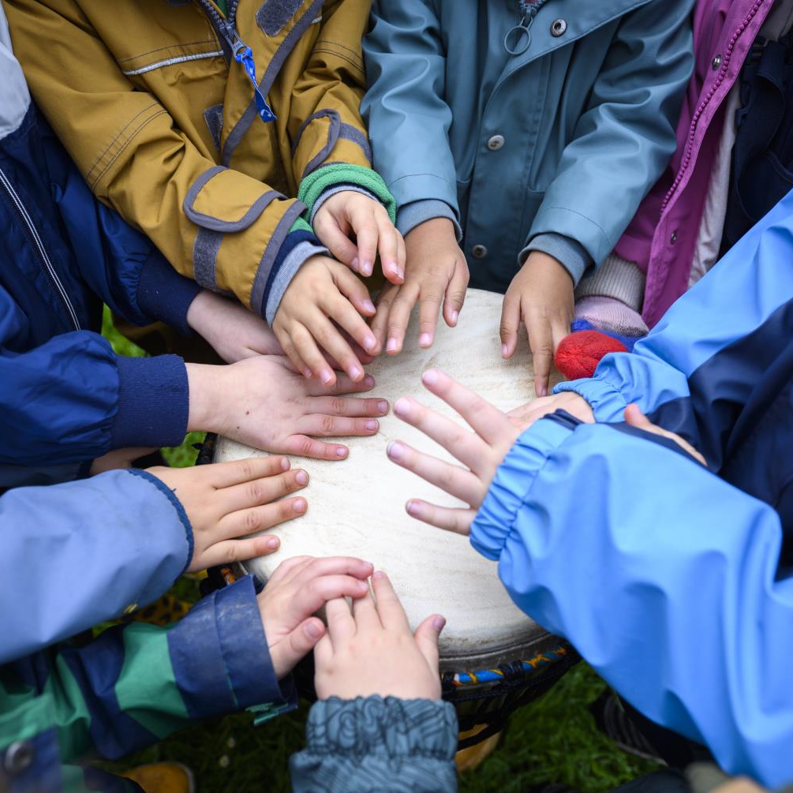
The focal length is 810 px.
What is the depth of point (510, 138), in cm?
85.3
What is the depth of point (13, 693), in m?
0.542
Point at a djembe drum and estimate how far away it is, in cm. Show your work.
Position in the image: (418, 549)
Opposite edges: (406, 334), (478, 740)
Apparent size = √((478 − 406)² + (740 − 334)²) = 412 px
Actual size ≈ 31.0 cm
Distance = focal length × actual size / apparent size = 810 × 31.0 / 412 = 60.9 cm
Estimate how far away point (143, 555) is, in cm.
58.0
